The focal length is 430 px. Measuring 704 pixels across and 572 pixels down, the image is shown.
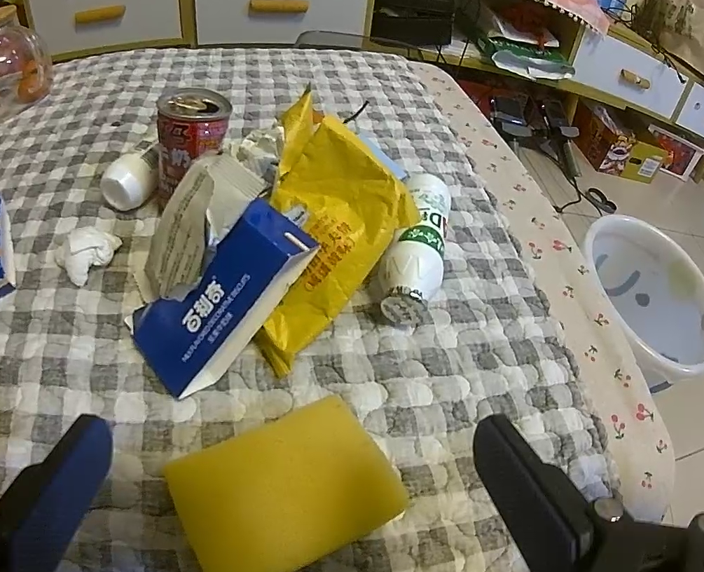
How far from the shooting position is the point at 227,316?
0.193m

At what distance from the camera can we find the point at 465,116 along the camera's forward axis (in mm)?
451

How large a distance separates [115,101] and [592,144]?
119.6 cm

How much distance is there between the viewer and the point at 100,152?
31.3 centimetres

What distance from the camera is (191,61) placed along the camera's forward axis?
0.446m

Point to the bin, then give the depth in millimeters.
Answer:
(657, 300), 413 millimeters

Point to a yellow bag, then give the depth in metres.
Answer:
(344, 214), 0.214 metres

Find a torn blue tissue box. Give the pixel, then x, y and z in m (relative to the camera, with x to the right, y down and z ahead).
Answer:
(225, 305), at (-0.058, 0.009, 0.193)

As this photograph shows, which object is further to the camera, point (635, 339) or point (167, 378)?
point (635, 339)

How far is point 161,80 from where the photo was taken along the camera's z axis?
0.410m

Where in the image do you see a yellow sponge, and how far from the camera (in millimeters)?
(284, 502), 144 millimeters

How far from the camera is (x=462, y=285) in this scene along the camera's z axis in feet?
0.909

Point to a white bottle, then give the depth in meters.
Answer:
[418, 249], 0.240 meters

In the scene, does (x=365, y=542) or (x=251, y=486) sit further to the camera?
(x=365, y=542)

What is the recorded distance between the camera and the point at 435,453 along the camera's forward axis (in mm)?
201

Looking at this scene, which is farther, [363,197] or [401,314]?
[401,314]

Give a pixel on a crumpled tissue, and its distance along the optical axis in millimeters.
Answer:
(88, 249), 226 millimeters

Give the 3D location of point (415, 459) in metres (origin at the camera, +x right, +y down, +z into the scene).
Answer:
(0.033, 0.084, 0.198)

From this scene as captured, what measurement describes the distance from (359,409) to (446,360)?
6.0cm

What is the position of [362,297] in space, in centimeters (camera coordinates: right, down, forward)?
(0.6, 0.7, 25.8)

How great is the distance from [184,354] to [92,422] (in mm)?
112

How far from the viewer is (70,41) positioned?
697 mm

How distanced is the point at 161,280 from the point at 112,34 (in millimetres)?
860
